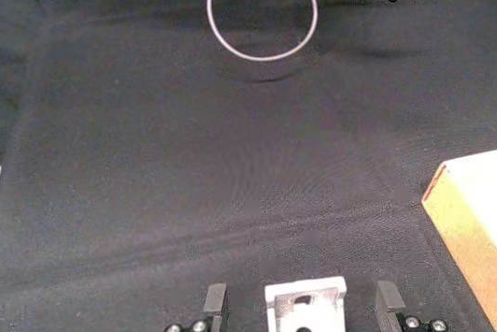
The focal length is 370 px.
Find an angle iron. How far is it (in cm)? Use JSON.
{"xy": [306, 325], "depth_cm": 18.4}
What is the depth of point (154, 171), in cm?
24.8
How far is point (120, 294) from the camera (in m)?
0.197
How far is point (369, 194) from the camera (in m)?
0.240
